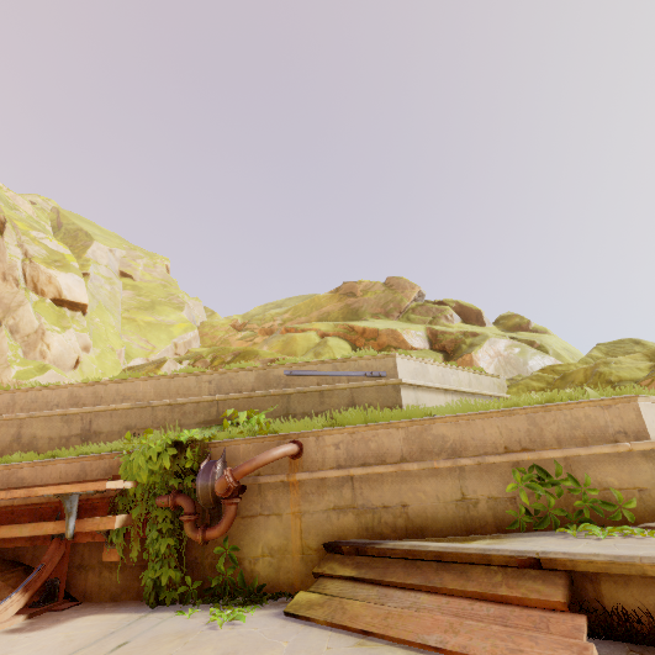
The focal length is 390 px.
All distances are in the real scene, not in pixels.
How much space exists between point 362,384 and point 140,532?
166 inches

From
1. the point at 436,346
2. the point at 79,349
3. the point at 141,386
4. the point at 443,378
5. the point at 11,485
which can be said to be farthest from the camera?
the point at 436,346

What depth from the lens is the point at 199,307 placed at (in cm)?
2579

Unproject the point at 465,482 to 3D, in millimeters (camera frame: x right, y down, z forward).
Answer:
(1702, 1917, 4860)

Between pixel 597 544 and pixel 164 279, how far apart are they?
2201 cm

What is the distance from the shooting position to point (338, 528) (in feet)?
16.5

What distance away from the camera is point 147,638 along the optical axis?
3.90 m

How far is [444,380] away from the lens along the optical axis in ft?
28.7

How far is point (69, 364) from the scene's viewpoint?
12.3 meters

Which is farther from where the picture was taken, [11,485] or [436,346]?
[436,346]

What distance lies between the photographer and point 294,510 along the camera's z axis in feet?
17.1

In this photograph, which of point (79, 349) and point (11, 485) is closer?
point (11, 485)

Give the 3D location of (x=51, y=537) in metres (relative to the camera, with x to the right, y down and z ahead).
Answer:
(-3.91, 2.98, 5.63)

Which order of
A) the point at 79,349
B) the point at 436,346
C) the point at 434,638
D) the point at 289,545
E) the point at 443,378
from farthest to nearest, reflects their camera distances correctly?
the point at 436,346 → the point at 79,349 → the point at 443,378 → the point at 289,545 → the point at 434,638

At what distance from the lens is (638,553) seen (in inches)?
121

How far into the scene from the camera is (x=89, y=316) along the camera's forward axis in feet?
49.2

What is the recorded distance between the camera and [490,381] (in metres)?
10.2

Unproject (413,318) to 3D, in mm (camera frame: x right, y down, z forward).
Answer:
(4112, -389, 18726)

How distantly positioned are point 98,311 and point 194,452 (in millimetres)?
12608

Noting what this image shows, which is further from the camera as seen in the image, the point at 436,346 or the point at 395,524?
the point at 436,346

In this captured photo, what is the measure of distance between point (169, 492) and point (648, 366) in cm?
1007

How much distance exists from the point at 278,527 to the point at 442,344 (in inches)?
461

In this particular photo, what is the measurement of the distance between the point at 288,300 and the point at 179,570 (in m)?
22.9
